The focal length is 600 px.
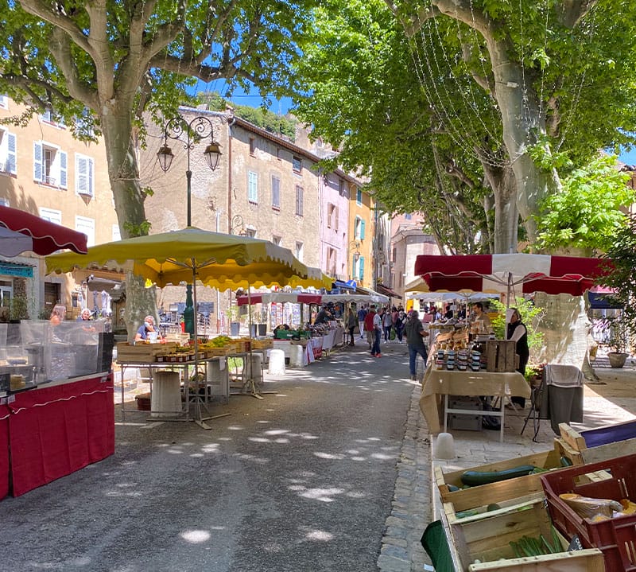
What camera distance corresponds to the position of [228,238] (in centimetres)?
825

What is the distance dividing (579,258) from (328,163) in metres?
13.6

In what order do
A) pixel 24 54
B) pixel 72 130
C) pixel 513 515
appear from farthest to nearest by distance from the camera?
1. pixel 72 130
2. pixel 24 54
3. pixel 513 515

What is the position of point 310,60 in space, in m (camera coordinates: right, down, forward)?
(-0.25, -7.31, 19.38)

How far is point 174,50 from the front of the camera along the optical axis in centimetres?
1494

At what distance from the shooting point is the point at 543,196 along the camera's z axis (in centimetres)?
1048

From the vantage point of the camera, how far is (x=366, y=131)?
18688mm

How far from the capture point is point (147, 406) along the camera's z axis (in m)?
9.57

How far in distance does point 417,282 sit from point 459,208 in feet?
41.9

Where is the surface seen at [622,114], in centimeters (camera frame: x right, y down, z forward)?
(740, -416, 1451)

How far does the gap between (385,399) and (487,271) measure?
12.9ft

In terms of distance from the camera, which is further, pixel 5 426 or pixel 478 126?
pixel 478 126

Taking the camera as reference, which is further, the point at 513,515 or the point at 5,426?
the point at 5,426

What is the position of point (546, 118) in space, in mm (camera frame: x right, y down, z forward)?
(4958, -3639, 12930)

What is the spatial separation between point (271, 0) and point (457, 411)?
9505mm

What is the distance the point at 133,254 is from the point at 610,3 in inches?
345

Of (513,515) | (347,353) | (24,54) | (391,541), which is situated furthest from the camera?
(347,353)

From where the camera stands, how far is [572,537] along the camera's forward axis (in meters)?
2.42

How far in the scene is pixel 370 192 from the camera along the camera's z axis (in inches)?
1582

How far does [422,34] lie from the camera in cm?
1498

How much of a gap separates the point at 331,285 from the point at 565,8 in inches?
270

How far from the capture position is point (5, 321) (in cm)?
667

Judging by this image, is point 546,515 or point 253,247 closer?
point 546,515
